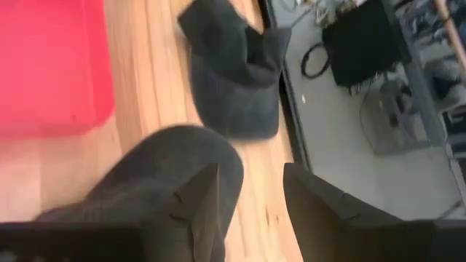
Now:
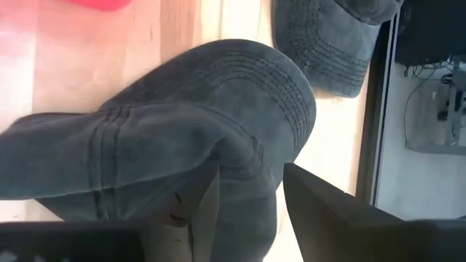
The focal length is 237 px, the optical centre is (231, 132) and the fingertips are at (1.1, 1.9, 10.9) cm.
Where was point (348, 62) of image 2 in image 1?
[256, 117]
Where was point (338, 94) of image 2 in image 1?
[258, 139]
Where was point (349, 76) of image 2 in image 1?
[261, 125]
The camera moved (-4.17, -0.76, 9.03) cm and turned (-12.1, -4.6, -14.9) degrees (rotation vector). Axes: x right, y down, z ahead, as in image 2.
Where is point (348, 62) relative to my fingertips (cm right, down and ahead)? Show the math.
Match in image 1: (256, 117)
Lens distortion: small
Without the rotation = (256, 117) rotated by (12.1, 4.6, 14.9) degrees = (286, 75)
Disparity in x = 286 - 348 = -62 px
Pixels from centre = 286 - 231 = 55 px
Depth = (focal length * move right - pixels from centre * move ahead) / disparity = (237 * (-4.17) - 55 * 9.03) / (-62) = (-988.29 - 496.65) / (-62) = -1484.94 / (-62) = 24.0 cm
Right of the camera = (x - centre x) * depth / focal length = (348 - 231) * 24.0 / 237 = 11.8 cm
Down from the camera = (y - centre y) * depth / focal length = (62 - 132) * 24.0 / 237 = -7.1 cm
From the fingertips = (right, down, depth) - fingertips = (11.8, -7.1, 24.0) - (1.1, 1.9, 10.9) = (10.7, -9.0, 13.1) cm
Between the fingers? no
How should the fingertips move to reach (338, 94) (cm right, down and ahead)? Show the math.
Match in image 1: (258, 139)
Lens distortion: small
Without the rotation = (258, 139) rotated by (12.1, 4.6, 14.9) degrees = (282, 98)
Disparity in x = 282 - 338 = -56 px
Pixels from centre = 282 - 231 = 51 px
Depth = (focal length * move right - pixels from centre * move ahead) / disparity = (237 * (-4.17) - 51 * 9.03) / (-56) = (-988.29 - 460.53) / (-56) = -1448.82 / (-56) = 25.9 cm
Right of the camera = (x - centre x) * depth / focal length = (338 - 231) * 25.9 / 237 = 11.7 cm
Down from the camera = (y - centre y) * depth / focal length = (94 - 132) * 25.9 / 237 = -4.2 cm
From the fingertips = (right, down, depth) - fingertips = (11.7, -4.2, 25.9) - (1.1, 1.9, 10.9) = (10.6, -6.1, 15.0) cm
Between the fingers? no
